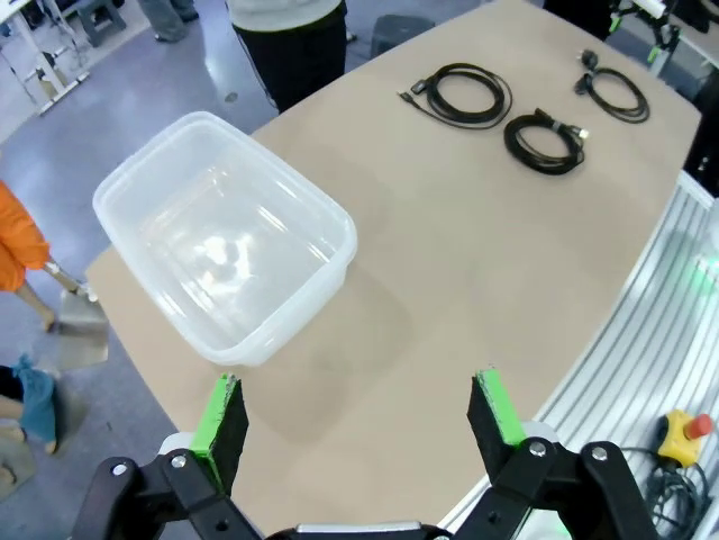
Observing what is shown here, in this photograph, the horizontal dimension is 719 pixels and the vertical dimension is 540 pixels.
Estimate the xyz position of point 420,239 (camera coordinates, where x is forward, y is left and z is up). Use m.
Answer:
(0.542, -0.083, 0.051)

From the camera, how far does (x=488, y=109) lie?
0.652 m

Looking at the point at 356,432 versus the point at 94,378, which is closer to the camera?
the point at 356,432

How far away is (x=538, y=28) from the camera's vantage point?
788 mm

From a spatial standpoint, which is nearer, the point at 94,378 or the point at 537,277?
the point at 537,277

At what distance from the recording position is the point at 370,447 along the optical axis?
0.429m

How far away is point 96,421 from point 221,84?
1.860 meters

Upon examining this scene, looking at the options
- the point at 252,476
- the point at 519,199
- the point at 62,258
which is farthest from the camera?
the point at 62,258

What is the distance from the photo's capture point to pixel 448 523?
0.498 meters

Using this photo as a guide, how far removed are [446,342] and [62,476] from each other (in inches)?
64.73

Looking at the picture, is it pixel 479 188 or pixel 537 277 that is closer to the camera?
pixel 537 277

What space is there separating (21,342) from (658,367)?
230.3 centimetres

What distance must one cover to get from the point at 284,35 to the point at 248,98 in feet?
4.550

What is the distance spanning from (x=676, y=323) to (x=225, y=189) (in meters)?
0.846

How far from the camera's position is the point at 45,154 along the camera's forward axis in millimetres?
2010

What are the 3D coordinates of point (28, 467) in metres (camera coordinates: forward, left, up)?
(1.188, 1.415, -0.813)

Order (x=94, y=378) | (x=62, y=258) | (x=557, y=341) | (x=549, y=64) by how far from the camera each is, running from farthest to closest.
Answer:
1. (x=62, y=258)
2. (x=94, y=378)
3. (x=549, y=64)
4. (x=557, y=341)

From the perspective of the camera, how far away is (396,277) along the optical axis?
519 mm

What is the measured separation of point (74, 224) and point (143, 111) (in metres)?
0.805

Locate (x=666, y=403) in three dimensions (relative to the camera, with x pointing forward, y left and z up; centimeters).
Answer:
(55.3, -54.7, -22.3)

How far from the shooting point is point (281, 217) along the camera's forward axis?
21.56 inches

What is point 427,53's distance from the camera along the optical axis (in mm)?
731

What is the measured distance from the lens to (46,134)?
210.6 cm
